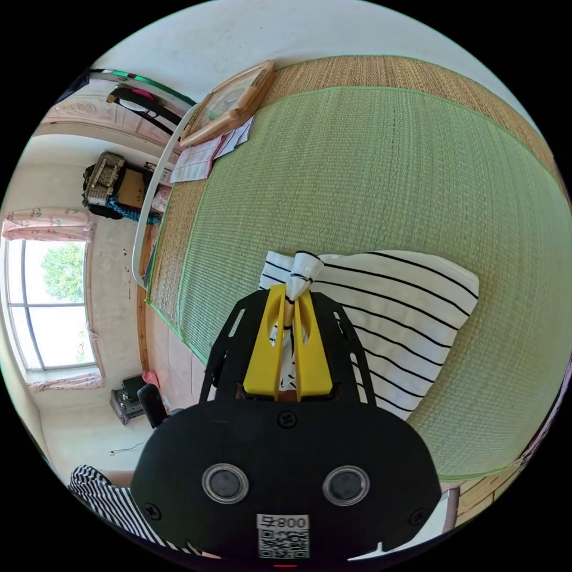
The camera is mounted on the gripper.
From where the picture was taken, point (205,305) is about 378 millimetres away.
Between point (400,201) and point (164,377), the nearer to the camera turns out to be point (400,201).
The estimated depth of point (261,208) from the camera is 300 millimetres.
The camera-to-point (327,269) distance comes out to 227 millimetres.
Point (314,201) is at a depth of 249 millimetres.
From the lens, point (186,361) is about 1606 millimetres away.
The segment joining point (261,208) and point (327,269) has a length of 185 millimetres.
